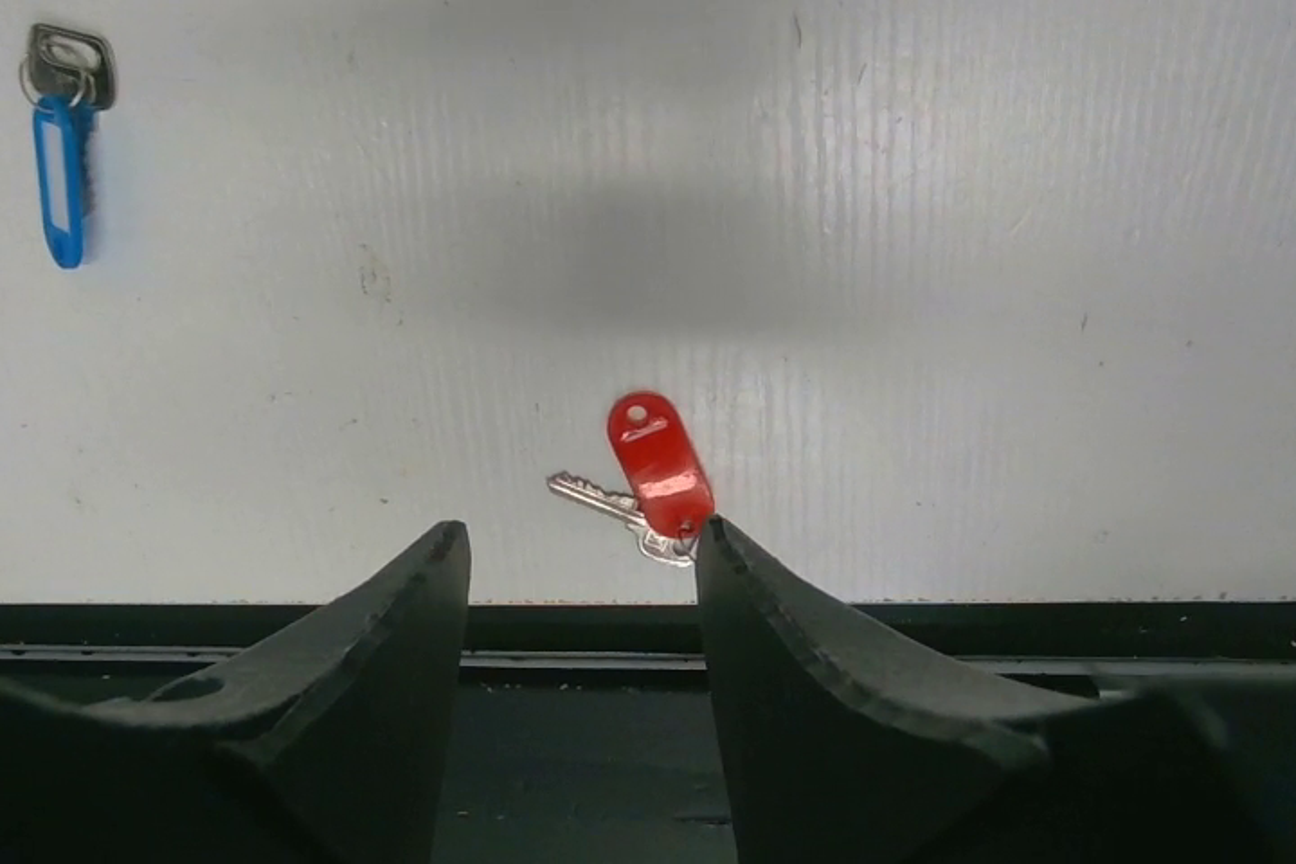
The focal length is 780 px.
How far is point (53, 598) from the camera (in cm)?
29.7
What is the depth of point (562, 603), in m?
0.266
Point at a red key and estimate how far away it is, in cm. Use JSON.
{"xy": [647, 432], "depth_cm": 23.5}
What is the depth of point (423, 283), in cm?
22.9
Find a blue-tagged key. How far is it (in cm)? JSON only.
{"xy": [63, 121], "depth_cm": 22.0}
